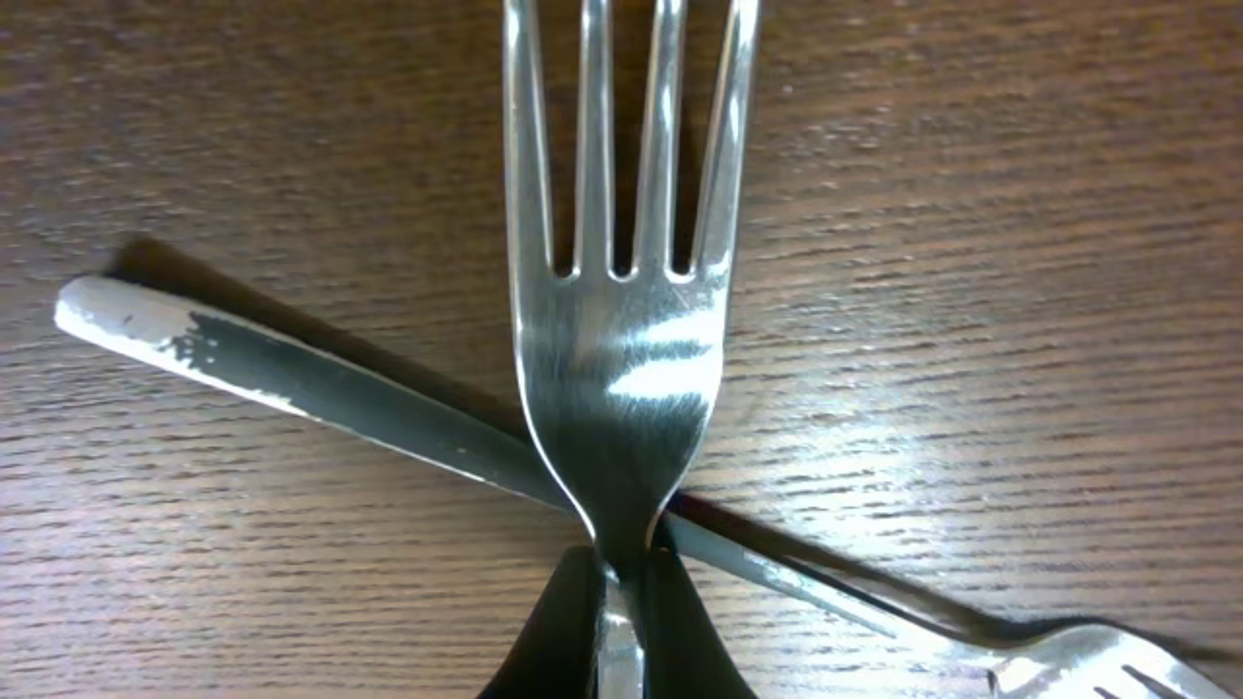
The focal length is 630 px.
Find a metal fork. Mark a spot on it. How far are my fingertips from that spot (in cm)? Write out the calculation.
Where the fingertips would meet: at (614, 578), depth ≈ 9.5 cm
Metal fork: at (618, 329), depth ≈ 7.8 cm
Ahead = object depth − fingertip depth = 7.8 − 9.5 = -1.7 cm
Right of the fingertips ≈ 0.1 cm
Down from the fingertips ≈ -3.7 cm
Straight-line distance = √(ahead² + right² + down²) = √((-1.7)² + 0.1² + (-3.7)²) = 4.1 cm
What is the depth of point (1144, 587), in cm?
10.0
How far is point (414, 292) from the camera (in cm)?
8.0
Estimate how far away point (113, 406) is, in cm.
8.8
